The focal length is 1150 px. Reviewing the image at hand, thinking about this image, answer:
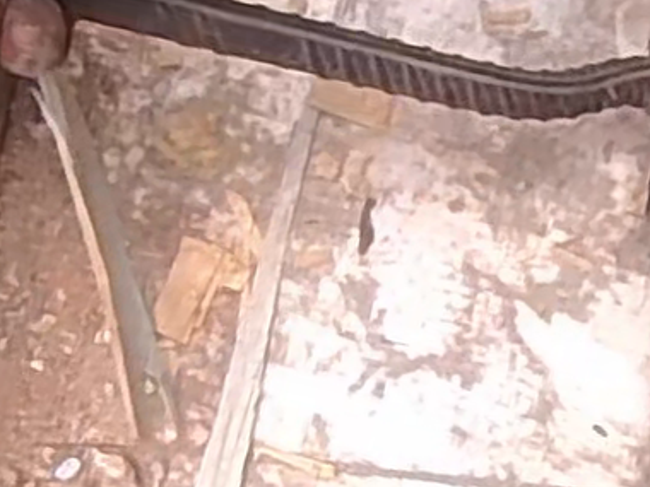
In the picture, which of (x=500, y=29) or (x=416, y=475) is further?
(x=500, y=29)

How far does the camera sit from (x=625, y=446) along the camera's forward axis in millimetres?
397

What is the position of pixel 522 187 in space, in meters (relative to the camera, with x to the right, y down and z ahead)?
(0.071, -0.020, 0.420)

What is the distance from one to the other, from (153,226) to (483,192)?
0.390 ft

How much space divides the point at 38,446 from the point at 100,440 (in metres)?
0.021

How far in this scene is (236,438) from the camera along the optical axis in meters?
0.386

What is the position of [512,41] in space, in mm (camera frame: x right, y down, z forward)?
(69, -75, 434)

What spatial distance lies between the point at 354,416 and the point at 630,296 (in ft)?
0.352

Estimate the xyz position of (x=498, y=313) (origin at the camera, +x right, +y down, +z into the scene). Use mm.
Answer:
(61, 25, 406)

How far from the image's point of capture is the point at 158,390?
1.269 feet

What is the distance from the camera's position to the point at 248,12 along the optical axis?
33.0 cm

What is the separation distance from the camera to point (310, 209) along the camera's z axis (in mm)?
412

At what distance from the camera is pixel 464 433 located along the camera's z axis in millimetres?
395

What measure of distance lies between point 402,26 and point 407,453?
0.519 ft

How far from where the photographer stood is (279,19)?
0.332m

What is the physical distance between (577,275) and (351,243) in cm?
8.1

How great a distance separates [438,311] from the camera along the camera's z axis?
40.6 cm

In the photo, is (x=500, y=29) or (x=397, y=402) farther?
(x=500, y=29)

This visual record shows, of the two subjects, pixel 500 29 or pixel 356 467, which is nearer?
pixel 356 467

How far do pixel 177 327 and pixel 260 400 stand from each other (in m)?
0.038

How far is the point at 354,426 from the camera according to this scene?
0.392 m
